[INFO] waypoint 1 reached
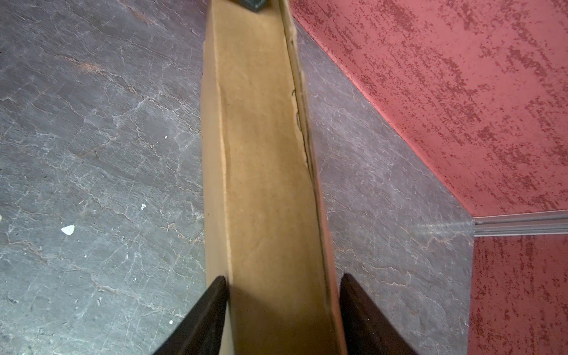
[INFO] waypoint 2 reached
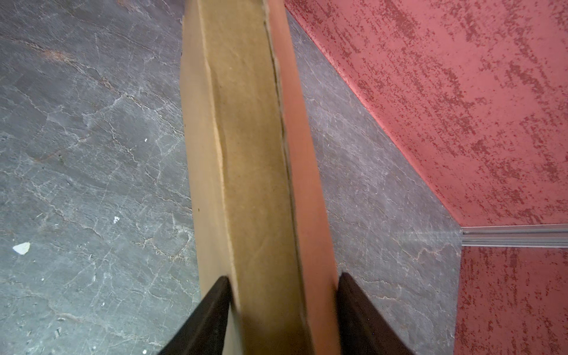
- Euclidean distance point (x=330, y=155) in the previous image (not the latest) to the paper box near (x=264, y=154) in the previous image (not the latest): 10.4 inches.
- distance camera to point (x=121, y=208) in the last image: 7.6 inches.
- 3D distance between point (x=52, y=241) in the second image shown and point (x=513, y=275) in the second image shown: 30.2 inches.
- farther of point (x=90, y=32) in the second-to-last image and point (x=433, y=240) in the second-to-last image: Point (x=433, y=240) in the second-to-last image.
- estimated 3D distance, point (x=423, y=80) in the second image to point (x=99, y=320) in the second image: 21.2 inches.
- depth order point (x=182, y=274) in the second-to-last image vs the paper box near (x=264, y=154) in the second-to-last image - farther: Point (x=182, y=274) in the second-to-last image.
